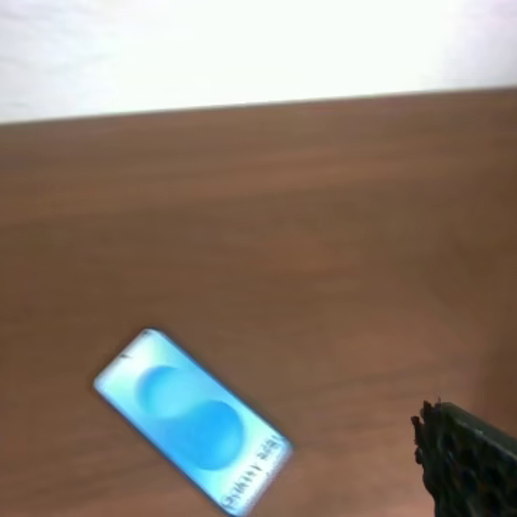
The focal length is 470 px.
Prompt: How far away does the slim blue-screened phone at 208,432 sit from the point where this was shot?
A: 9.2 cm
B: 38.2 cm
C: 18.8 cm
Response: B

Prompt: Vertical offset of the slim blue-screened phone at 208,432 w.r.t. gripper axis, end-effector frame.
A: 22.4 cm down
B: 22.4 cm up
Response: A

